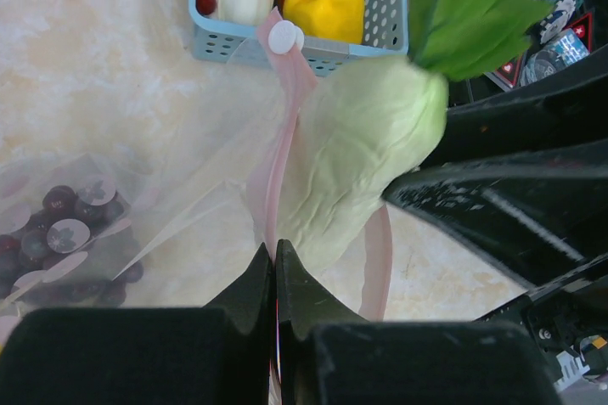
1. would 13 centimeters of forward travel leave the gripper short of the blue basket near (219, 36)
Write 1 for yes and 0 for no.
1
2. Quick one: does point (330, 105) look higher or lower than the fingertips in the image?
Point (330, 105) is higher in the image.
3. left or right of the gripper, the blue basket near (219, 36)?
Hmm, left.
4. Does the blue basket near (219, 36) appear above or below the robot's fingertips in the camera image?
In the camera image, the blue basket near (219, 36) is above the robot's fingertips.
